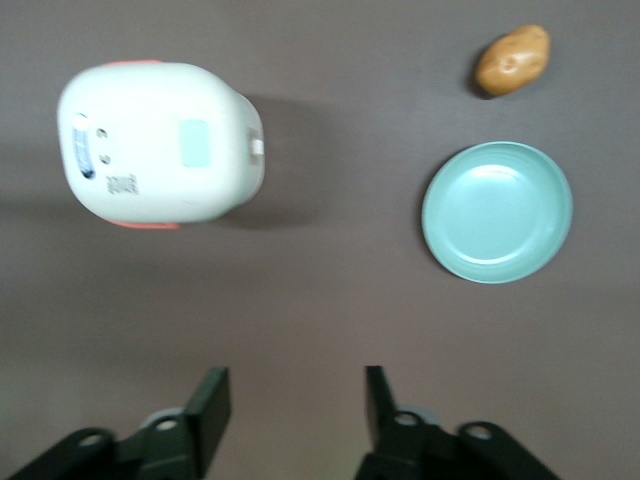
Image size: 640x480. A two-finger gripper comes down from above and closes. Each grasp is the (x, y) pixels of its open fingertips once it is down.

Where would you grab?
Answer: [[495, 32], [524, 95]]

